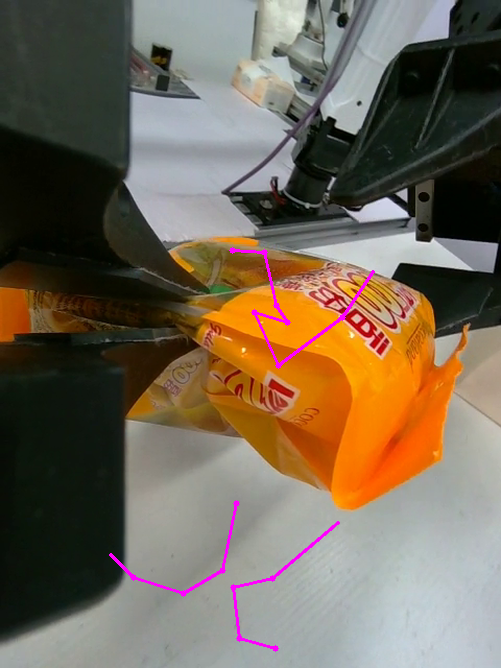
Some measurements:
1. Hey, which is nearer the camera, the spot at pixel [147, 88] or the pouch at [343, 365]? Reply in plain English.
The pouch at [343, 365] is in front.
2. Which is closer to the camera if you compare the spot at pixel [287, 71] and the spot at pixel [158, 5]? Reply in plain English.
The spot at pixel [287, 71] sits closer.
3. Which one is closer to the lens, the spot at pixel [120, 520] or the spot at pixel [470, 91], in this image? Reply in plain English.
The spot at pixel [120, 520].
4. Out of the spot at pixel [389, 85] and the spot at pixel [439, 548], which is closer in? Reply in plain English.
Should be the spot at pixel [389, 85].
